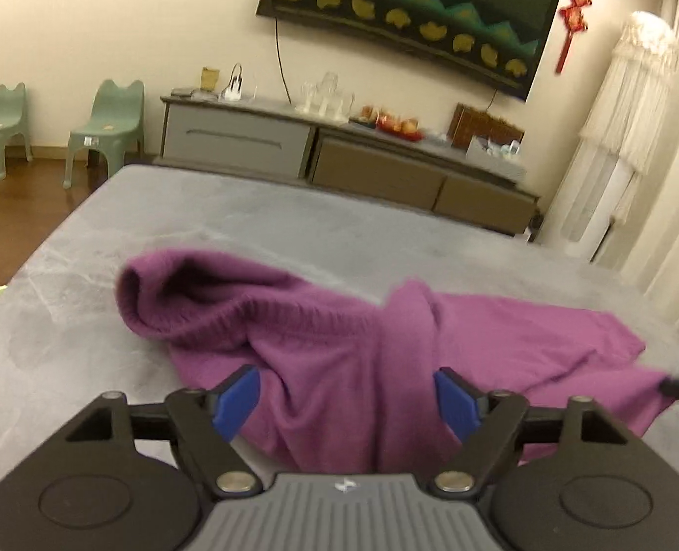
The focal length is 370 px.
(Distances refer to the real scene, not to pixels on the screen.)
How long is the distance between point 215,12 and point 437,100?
1.196 m

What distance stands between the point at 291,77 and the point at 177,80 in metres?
0.567

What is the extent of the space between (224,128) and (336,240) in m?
1.127

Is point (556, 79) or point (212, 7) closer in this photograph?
point (212, 7)

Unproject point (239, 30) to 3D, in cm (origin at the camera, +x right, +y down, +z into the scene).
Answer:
(-47.1, -115.7, 141.2)

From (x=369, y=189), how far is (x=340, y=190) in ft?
0.405

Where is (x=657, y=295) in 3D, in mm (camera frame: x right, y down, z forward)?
(1771, 88, 1491)

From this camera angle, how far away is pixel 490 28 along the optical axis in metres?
1.401

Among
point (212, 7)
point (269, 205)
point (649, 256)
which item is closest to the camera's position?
point (269, 205)

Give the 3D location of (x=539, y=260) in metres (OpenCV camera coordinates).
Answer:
(0.392, -0.032, 0.650)

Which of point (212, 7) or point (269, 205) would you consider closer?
point (269, 205)

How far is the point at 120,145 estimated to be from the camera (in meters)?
1.351

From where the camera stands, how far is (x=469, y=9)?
53.03 inches

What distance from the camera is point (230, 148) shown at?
1407 mm

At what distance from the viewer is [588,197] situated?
5.581ft

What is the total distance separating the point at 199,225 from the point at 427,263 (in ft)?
1.006

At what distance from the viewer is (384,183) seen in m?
1.525

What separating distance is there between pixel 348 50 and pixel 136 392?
1758mm

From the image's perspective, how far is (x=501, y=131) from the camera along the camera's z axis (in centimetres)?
178.9

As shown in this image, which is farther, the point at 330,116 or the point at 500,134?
the point at 500,134

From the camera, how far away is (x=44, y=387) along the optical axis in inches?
7.61

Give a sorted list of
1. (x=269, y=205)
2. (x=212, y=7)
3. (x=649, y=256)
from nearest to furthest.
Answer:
(x=269, y=205) < (x=212, y=7) < (x=649, y=256)

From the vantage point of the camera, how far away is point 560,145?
6.196 feet
